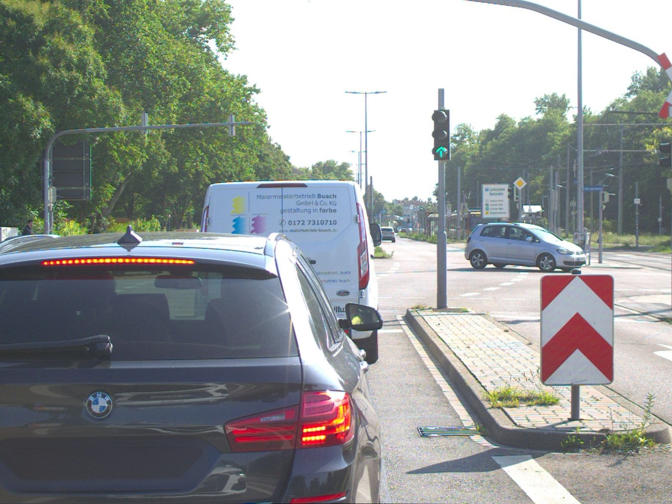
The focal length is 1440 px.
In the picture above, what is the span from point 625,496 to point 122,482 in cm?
426

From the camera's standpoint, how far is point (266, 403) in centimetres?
457

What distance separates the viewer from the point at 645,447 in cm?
945

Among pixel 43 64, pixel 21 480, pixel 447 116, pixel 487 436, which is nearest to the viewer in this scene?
pixel 21 480

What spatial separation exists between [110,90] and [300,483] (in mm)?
55959

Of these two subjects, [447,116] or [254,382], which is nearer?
[254,382]

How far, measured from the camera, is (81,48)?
58.0m

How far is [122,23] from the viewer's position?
6583 centimetres

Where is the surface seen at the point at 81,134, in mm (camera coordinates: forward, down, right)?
(62099, -5033, -11016)

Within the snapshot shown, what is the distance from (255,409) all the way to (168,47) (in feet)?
207

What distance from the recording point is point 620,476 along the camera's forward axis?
8.77m

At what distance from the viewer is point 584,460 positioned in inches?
369

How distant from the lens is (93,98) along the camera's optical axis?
59.5 metres

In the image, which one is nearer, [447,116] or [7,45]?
[447,116]

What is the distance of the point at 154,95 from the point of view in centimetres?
6585

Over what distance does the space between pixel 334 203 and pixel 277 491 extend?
10.3m

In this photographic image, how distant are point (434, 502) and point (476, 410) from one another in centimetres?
379

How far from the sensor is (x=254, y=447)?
460 centimetres

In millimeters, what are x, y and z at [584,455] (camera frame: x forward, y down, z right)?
(9516, 1338, 1642)

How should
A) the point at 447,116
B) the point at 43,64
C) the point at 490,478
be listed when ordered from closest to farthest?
1. the point at 490,478
2. the point at 447,116
3. the point at 43,64

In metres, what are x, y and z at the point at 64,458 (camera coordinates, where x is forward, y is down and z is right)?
(4.68, 0.67, -0.88)

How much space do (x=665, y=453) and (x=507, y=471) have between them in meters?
1.27

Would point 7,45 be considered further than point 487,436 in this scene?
Yes
